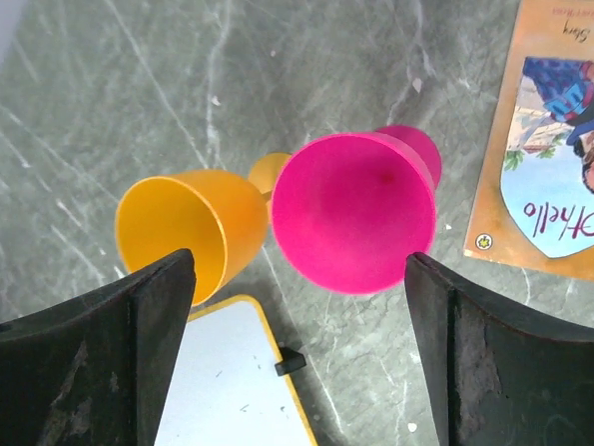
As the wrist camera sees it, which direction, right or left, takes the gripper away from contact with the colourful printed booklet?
Left
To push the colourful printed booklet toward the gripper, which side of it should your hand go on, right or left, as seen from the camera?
Right
